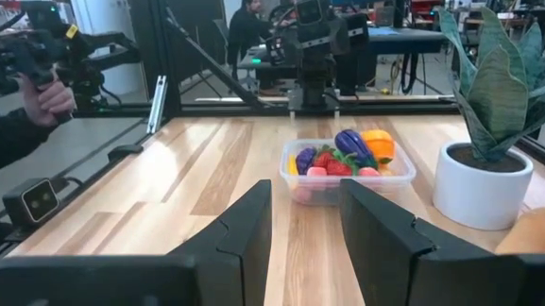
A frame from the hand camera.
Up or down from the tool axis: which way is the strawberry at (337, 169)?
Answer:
down
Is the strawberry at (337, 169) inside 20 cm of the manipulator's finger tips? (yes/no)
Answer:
no
